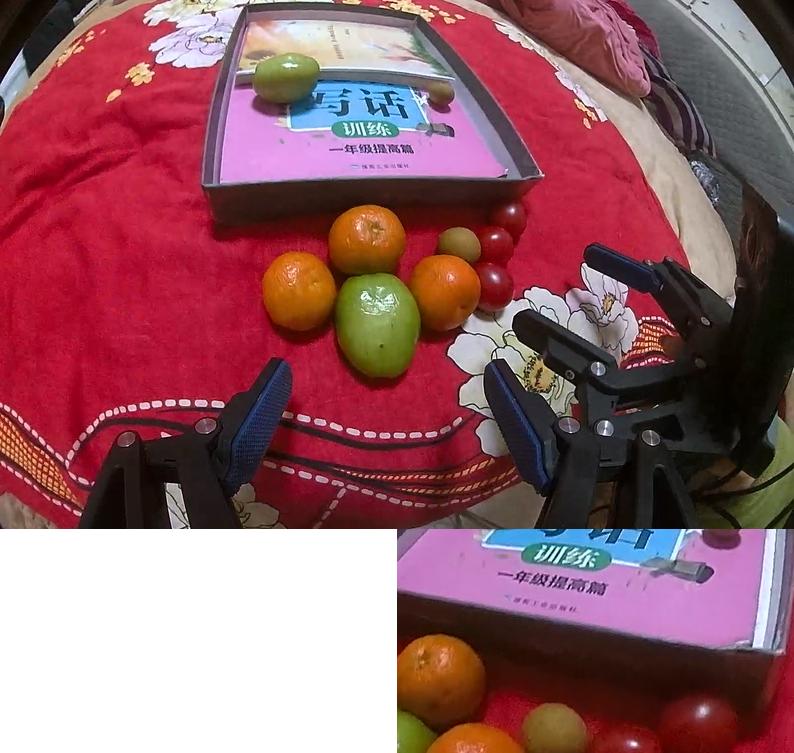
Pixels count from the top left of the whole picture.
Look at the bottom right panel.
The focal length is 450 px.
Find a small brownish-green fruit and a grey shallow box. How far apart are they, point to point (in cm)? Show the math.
Small brownish-green fruit: pixel (554, 737), depth ≈ 16.4 cm
Grey shallow box: pixel (549, 632), depth ≈ 17.5 cm
Gap across the image ≈ 4.0 cm
Depth gap = 17.5 − 16.4 = 1.1 cm
Straight-line distance = √(gap across the image² + depth gap²) = √(4.0² + 1.1²) = 4.1 cm
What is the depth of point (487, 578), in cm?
23.3
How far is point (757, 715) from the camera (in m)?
0.17
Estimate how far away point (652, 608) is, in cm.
21.2
